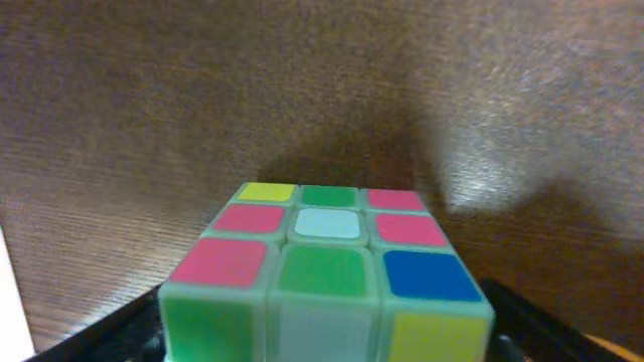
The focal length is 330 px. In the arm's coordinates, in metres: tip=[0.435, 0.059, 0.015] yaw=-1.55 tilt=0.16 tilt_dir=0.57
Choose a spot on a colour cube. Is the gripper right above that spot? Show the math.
Colour cube: at (358, 295)
Going straight down, the gripper lands at: (324, 258)
Offset right in the image ≈ 0.010 m
Offset up in the image ≈ 0.026 m (as if seen from straight overhead; perspective puts the point's pixel below the landing spot)
Image right, in the arm's axes = (cos(yaw), sin(yaw)) = (cos(-1.55), sin(-1.55)) = (0.021, -1.000)
Image up, in the arm's axes = (-sin(yaw), cos(yaw)) = (1.000, 0.021)
Move = offset right * image right + offset up * image up = 0.010 * (0.021, -1.000) + 0.026 * (1.000, 0.021) = (0.026, -0.009) m
New position = tip + move = (0.435, 0.059) + (0.026, -0.009) = (0.461, 0.050) m
Length of the move = sqrt(0.026^2 + (-0.009)^2) = 0.028 m
Lined up (within 0.02 m)? 0.028 >= 0.02, so no
